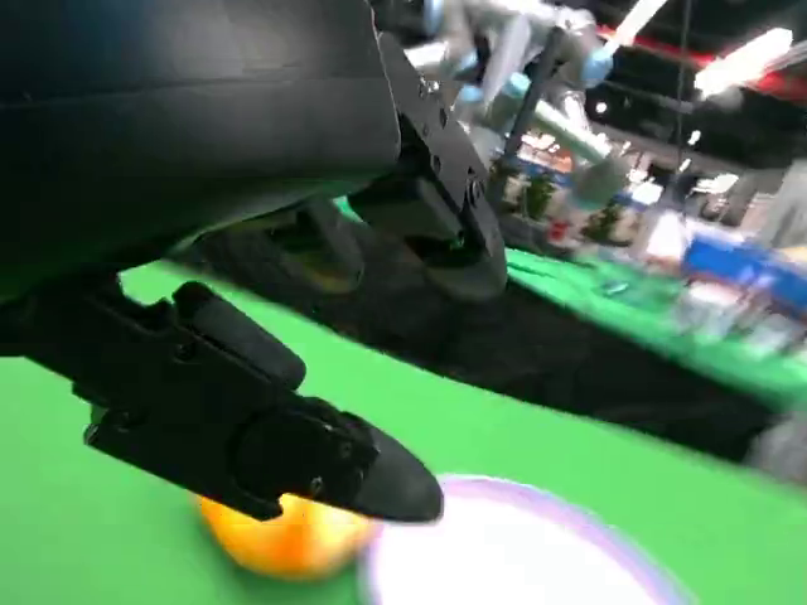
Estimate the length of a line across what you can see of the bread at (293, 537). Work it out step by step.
Actual span ≈ 8.5 cm
Endpoints: (214, 537), (370, 537)
Apparent span = 370 - 214 = 156 px
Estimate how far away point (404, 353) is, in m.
0.86
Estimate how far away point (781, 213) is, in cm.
152.2
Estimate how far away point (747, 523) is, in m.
0.45
